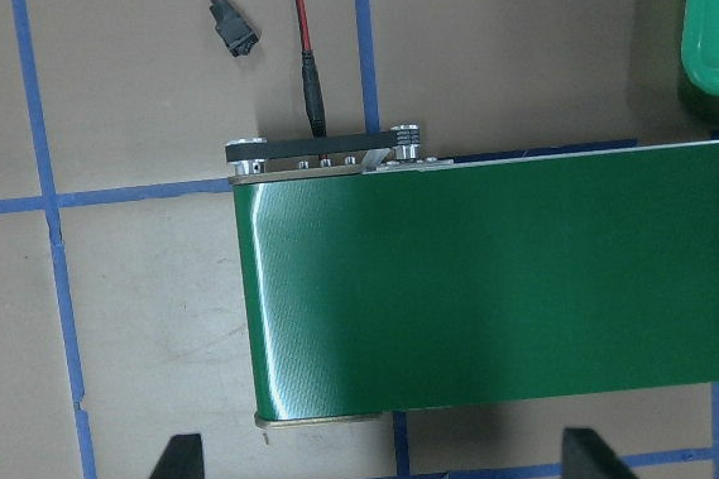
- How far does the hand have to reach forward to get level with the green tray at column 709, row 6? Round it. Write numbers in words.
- Twenty-seven centimetres
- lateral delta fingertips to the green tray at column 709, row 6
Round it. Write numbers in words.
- Right: twenty-five centimetres
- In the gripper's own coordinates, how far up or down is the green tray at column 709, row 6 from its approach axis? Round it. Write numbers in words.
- Up: nineteen centimetres
